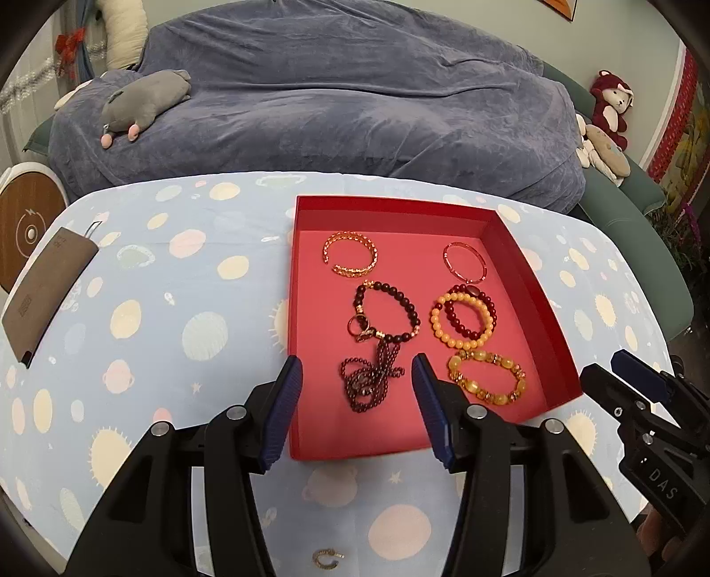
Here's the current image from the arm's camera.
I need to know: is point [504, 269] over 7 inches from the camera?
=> yes
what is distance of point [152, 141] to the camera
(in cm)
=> 59.5
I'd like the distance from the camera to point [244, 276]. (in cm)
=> 25.6
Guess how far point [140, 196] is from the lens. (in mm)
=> 322
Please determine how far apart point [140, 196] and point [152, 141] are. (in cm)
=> 51.8
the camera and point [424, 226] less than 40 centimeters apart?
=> yes
